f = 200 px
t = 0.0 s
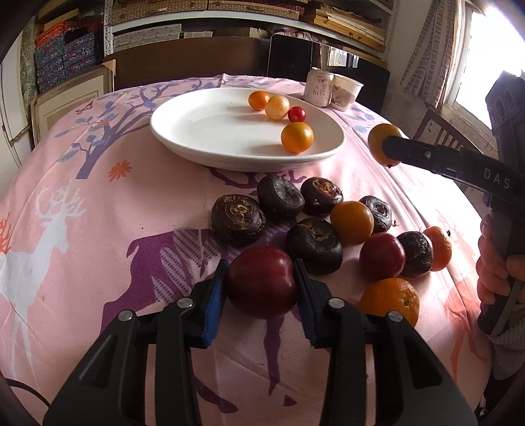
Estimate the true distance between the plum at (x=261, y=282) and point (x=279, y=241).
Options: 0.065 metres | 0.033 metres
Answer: 0.065 metres
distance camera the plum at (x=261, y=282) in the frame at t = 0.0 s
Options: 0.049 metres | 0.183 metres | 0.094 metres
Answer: 0.094 metres
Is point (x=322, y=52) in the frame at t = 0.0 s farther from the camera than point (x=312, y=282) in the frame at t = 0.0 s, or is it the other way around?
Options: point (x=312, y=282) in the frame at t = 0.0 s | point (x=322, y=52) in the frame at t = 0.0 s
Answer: point (x=322, y=52) in the frame at t = 0.0 s
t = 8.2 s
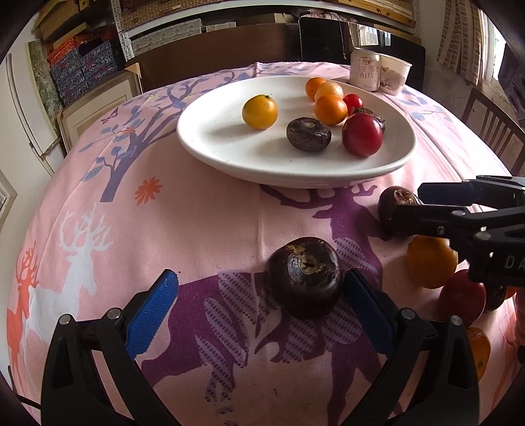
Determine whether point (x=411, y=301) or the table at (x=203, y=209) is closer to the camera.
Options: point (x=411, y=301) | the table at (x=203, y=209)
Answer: point (x=411, y=301)
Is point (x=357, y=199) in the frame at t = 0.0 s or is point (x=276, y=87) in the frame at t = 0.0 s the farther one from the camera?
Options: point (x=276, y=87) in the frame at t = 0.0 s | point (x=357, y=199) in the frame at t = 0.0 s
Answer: point (x=276, y=87) in the frame at t = 0.0 s
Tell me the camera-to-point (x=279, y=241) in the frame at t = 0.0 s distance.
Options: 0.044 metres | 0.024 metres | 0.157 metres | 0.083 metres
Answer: 0.157 metres
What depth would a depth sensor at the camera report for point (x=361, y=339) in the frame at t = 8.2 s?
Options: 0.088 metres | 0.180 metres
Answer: 0.088 metres
